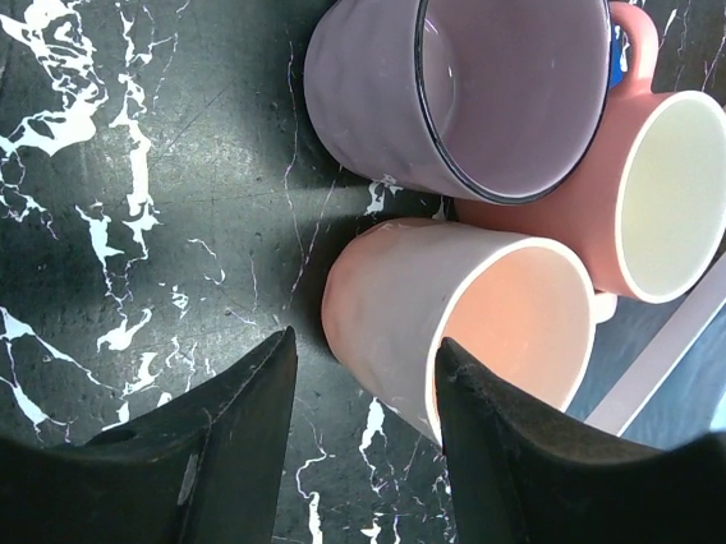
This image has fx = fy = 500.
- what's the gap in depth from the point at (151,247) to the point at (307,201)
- 29 millimeters.
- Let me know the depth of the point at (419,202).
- 255 millimeters.
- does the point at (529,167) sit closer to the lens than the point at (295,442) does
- Yes.
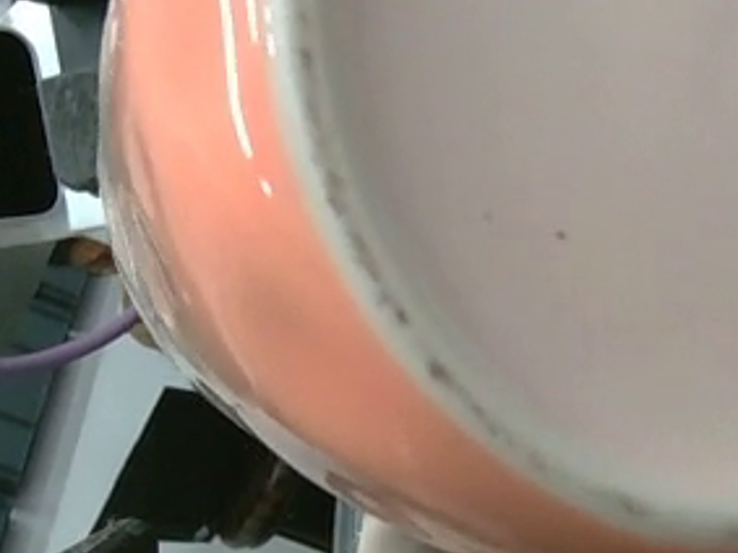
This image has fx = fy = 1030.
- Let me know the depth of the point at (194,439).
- 1612 millimeters.
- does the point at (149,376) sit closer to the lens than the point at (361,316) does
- No.
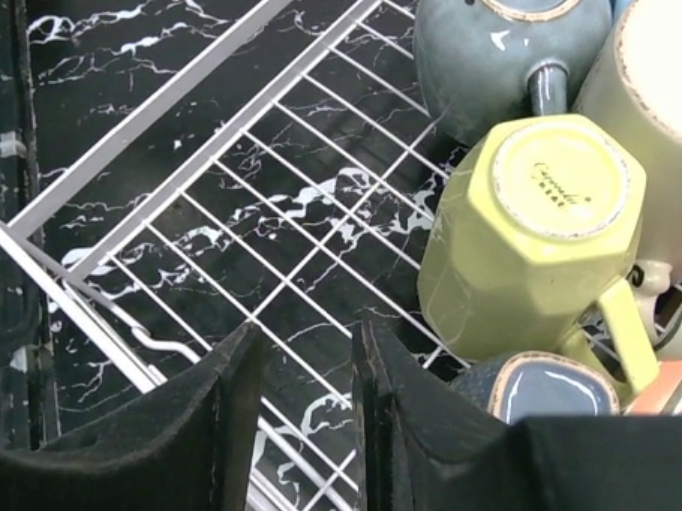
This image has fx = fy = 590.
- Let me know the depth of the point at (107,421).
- 83 millimeters.
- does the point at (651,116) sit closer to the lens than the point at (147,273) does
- Yes.
